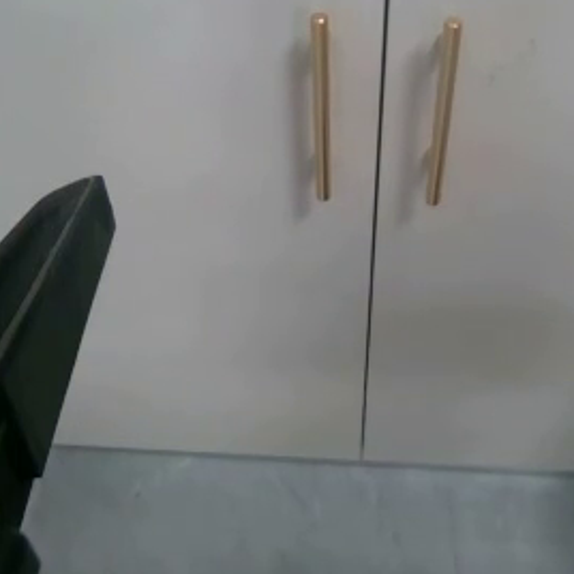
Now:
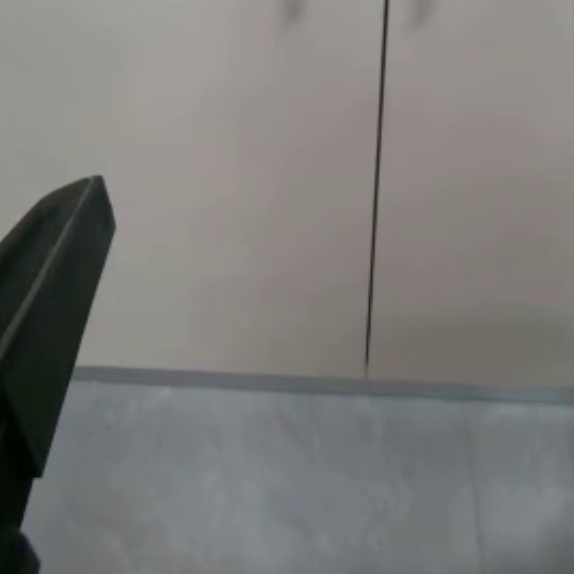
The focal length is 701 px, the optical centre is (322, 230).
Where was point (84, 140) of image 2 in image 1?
[128, 292]
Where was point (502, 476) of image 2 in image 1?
[479, 540]
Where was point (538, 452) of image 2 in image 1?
[512, 518]
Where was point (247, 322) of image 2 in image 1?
[260, 418]
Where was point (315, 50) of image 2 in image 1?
[319, 236]
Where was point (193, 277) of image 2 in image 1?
[215, 386]
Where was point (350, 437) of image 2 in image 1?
[348, 504]
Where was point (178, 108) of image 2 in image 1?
[207, 272]
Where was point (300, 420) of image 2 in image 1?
[305, 488]
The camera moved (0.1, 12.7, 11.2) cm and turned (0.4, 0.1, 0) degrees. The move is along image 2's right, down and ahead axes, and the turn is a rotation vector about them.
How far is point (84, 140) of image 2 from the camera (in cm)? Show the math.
In image 1: (128, 292)
Lens distortion: small
Without the rotation = (128, 292) rotated by (-0.4, -0.1, 0) degrees = (127, 297)
Parallax in y = 297 - 140 = 157 px
Pixels from centre = 297 - 230 = 67 px
Depth = (focal length · move down - pixels from centre · move ahead) / parallax = (701 · 12.7 - 67 · 11.2) / 157 = (8902.7 - 750.4) / 157 = 8152.3 / 157 = 51.9 cm
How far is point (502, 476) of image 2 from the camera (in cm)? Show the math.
In image 1: (479, 540)
Lens distortion: small
Without the rotation = (479, 540) rotated by (-0.4, -0.1, 0) degrees = (478, 546)
Parallax in y = 546 - 476 = 70 px
Pixels from centre = 546 - 230 = 316 px
Depth = (focal length · move down - pixels from centre · move ahead) / parallax = (701 · 12.7 - 316 · 11.2) / 70 = (8902.7 - 3539.2) / 70 = 5363.5 / 70 = 76.6 cm
